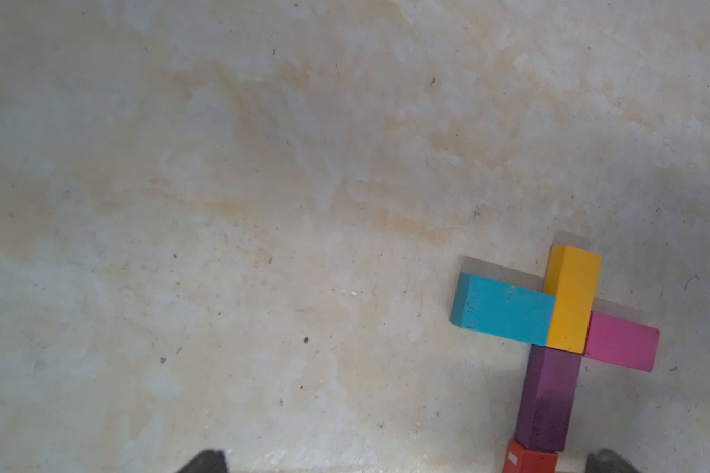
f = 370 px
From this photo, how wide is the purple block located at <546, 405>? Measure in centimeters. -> I'd say 3.1 centimeters.
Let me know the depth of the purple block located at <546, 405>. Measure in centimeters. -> 22.6 centimeters, roughly.
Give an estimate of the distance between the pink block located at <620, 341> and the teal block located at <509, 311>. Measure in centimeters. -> ~8.6 centimeters
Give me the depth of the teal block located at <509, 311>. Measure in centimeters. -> Somewhere near 21.7 centimeters.
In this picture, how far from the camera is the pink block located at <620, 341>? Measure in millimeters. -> Somewhere near 241 millimeters.
